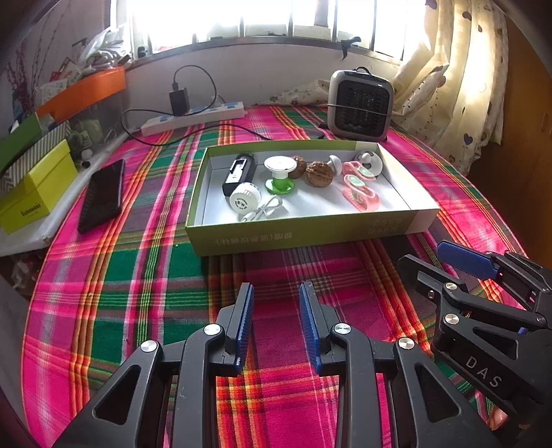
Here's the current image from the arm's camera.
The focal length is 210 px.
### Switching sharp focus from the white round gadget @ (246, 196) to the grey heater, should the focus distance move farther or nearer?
farther

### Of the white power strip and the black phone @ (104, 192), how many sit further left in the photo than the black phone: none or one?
none

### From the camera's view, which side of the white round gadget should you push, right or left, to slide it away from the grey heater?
right

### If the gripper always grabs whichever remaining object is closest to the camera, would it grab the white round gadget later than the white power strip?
no

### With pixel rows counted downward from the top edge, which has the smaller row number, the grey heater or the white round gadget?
the grey heater

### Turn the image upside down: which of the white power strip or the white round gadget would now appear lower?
the white power strip

